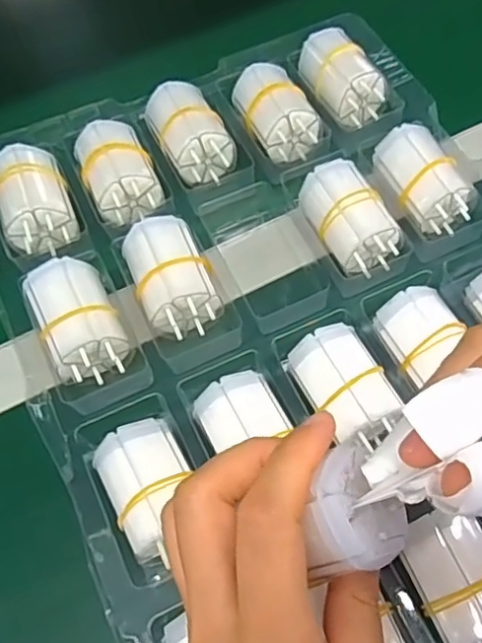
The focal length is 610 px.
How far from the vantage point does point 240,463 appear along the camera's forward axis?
0.194 m

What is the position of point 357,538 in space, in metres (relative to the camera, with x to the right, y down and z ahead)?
(0.034, 0.064, 0.169)

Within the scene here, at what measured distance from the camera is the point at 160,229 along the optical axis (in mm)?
342

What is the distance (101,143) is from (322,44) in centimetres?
15.8

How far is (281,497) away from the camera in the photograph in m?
0.166

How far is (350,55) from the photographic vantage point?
0.407 meters

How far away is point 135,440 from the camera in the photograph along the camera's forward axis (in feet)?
0.933

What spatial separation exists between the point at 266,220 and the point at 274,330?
0.081 metres

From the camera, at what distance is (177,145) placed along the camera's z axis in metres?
0.390

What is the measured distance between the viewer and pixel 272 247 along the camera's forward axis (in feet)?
1.240

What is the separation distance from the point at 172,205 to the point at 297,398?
0.146 m

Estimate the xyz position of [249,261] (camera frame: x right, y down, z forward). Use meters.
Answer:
(0.006, -0.035, 0.377)

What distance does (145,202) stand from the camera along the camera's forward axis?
0.380 m

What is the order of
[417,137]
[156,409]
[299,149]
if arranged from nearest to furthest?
[156,409]
[417,137]
[299,149]

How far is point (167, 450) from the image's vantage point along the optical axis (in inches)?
11.22

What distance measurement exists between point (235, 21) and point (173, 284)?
1.277 metres

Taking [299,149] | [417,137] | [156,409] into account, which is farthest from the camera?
[299,149]

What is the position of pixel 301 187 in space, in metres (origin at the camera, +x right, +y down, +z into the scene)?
(0.036, -0.076, 0.361)

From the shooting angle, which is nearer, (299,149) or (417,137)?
(417,137)

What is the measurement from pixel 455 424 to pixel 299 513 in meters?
0.052

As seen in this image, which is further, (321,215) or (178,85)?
(178,85)

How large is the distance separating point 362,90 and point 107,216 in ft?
0.578

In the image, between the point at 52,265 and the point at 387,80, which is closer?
the point at 52,265
